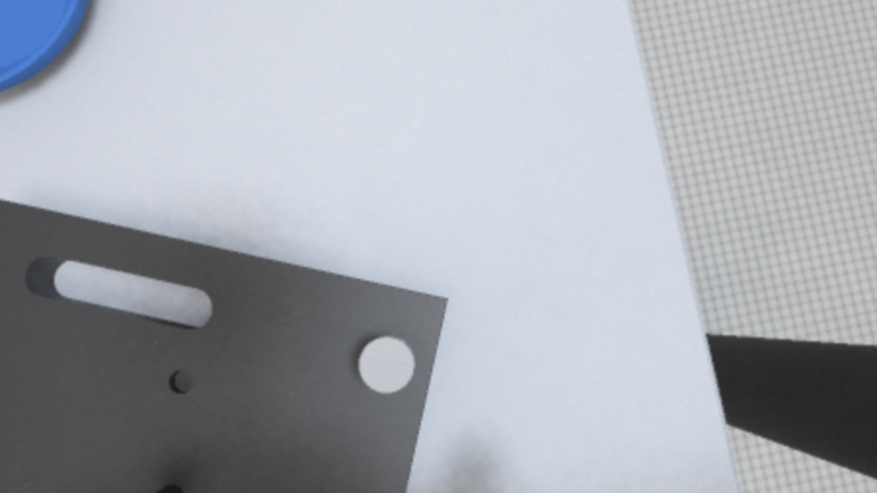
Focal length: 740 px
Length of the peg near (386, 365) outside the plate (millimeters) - 18 mm
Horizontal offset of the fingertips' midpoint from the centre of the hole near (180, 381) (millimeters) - 80 mm
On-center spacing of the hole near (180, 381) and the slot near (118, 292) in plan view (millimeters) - 38 mm
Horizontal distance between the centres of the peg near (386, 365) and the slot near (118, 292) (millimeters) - 96 mm
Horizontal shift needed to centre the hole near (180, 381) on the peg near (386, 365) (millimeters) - 71 mm
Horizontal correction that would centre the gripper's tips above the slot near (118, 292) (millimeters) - 113 mm
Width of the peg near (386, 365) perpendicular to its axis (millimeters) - 17 mm
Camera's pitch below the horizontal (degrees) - 85°
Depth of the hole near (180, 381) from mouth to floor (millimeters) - 6 mm
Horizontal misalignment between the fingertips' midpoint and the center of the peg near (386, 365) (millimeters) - 32 mm
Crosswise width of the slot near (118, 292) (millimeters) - 14 mm
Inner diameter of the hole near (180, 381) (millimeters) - 8 mm
